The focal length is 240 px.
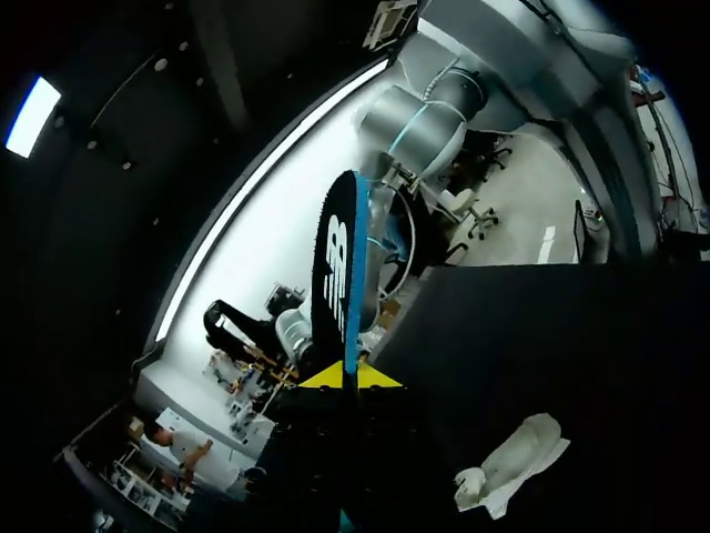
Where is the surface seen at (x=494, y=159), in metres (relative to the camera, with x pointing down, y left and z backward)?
(-1.596, -1.997, -2.611)

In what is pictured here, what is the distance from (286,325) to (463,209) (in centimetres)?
209.8

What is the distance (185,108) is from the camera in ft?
4.925

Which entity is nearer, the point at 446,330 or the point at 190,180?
the point at 446,330

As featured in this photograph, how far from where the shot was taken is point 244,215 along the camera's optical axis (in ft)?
9.751

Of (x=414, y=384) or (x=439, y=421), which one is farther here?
(x=414, y=384)

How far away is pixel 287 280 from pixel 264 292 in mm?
366

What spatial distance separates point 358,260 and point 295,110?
360.1 centimetres

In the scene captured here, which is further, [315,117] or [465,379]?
[315,117]

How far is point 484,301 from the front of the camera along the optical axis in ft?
2.001

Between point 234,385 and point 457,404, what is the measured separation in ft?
11.184

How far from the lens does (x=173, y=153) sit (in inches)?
72.27

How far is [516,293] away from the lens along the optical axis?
0.504m

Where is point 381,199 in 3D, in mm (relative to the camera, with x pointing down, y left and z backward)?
(-182, -70, -568)

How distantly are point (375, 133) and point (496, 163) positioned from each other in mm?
3369

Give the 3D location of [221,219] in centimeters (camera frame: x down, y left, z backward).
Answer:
(-66.7, 167.3, -258.8)

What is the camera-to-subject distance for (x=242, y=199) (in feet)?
9.064

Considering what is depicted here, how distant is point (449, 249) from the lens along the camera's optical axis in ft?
8.717

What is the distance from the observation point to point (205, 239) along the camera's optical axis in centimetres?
249.0

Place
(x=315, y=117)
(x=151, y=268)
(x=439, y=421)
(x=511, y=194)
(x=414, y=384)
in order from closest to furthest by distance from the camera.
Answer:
1. (x=439, y=421)
2. (x=414, y=384)
3. (x=511, y=194)
4. (x=151, y=268)
5. (x=315, y=117)

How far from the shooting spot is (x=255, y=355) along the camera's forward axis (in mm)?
2271

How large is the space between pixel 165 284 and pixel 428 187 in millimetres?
3797

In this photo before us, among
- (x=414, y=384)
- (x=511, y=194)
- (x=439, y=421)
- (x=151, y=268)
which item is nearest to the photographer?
(x=439, y=421)
